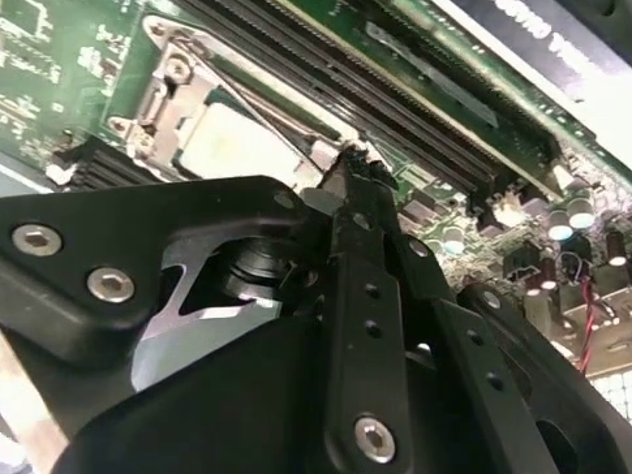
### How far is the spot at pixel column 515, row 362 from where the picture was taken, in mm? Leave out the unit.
102

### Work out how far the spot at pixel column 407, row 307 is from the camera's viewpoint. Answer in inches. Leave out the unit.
4.1

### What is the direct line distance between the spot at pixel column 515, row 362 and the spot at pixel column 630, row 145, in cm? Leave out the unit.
4.6

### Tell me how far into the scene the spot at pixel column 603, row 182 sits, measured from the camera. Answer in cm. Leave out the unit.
17.8

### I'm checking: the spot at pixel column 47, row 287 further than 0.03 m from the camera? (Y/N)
Y.

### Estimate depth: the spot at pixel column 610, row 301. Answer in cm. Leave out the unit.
20.3

